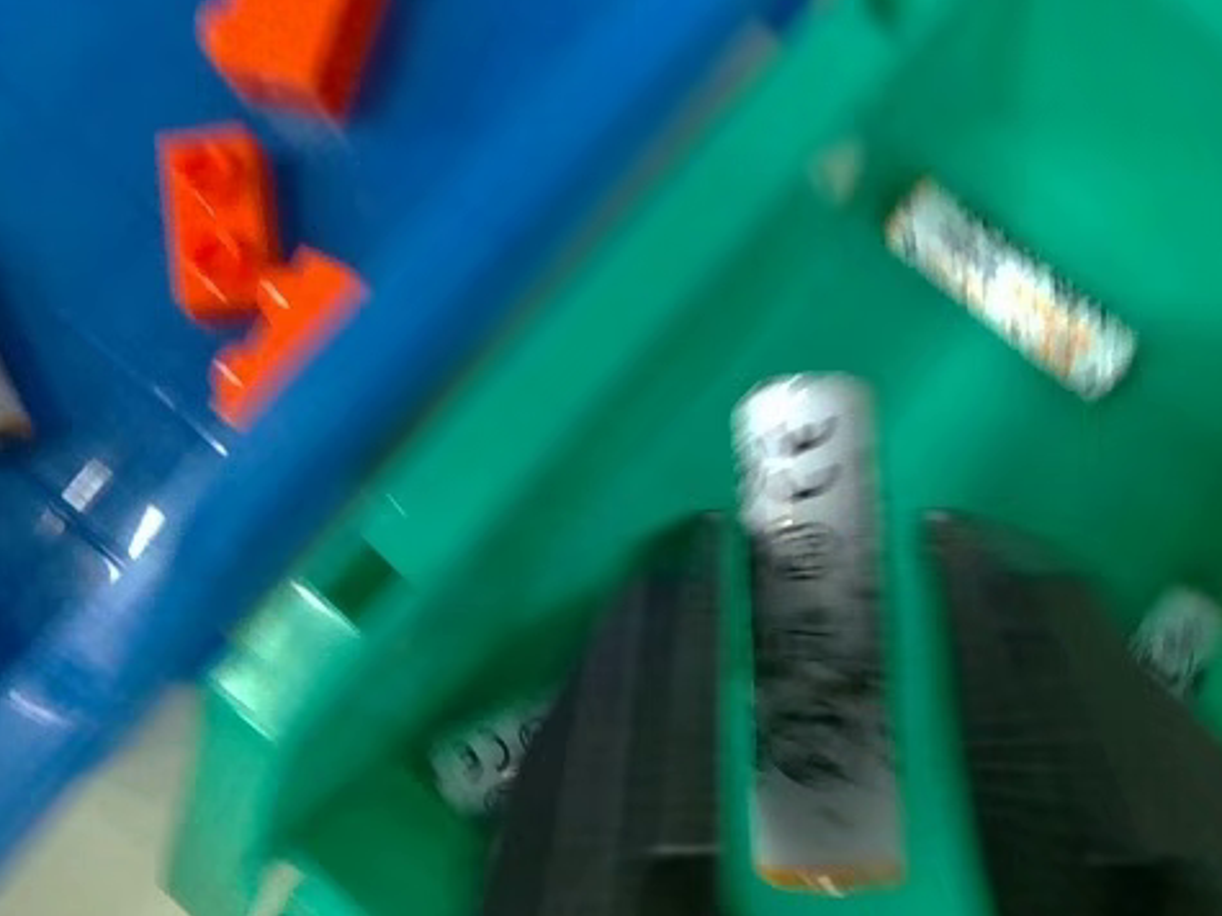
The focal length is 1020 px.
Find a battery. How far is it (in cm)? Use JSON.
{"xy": [806, 611], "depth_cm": 9.9}
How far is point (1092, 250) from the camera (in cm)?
17.9
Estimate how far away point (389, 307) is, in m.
0.119
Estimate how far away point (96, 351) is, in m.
0.185
